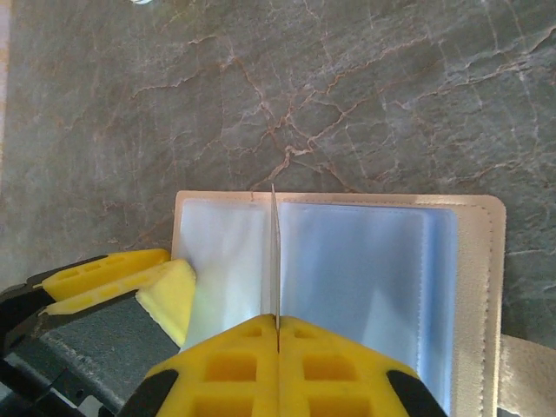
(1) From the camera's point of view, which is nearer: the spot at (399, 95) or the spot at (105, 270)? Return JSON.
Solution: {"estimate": "spot at (399, 95)"}
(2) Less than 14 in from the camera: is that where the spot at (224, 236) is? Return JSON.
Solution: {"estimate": true}
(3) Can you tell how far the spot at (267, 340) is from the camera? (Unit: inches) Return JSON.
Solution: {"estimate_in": 3.0}
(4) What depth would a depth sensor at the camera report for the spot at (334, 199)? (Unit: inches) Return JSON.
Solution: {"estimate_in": 5.4}
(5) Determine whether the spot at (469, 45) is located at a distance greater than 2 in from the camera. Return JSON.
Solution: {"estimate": true}
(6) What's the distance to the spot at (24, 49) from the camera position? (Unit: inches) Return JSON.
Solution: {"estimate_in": 15.0}
